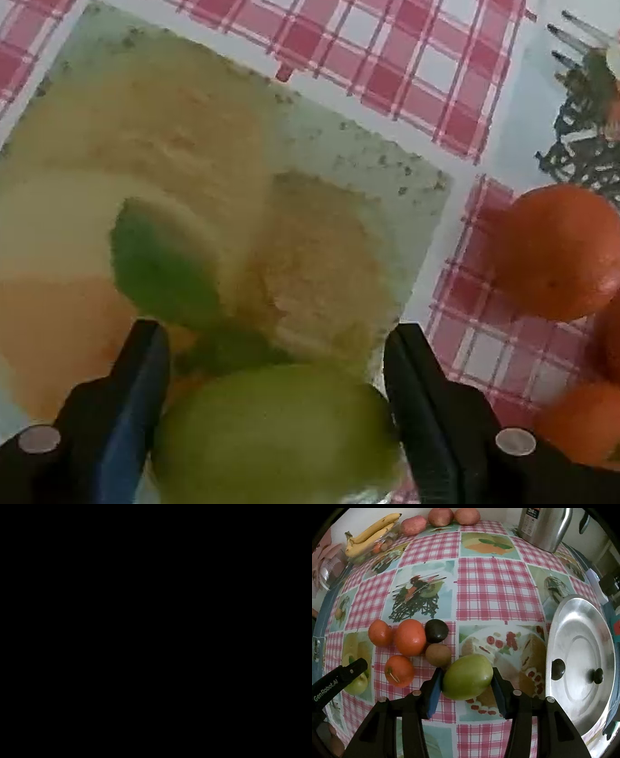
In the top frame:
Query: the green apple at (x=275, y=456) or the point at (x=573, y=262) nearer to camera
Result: the green apple at (x=275, y=456)
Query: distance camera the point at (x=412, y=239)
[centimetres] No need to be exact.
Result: about 15 cm
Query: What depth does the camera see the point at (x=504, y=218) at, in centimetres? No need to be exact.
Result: about 14 cm
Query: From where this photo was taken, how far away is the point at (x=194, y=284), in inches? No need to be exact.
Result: about 5 in
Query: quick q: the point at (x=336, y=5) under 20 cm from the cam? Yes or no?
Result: yes
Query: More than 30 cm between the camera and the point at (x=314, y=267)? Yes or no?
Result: no
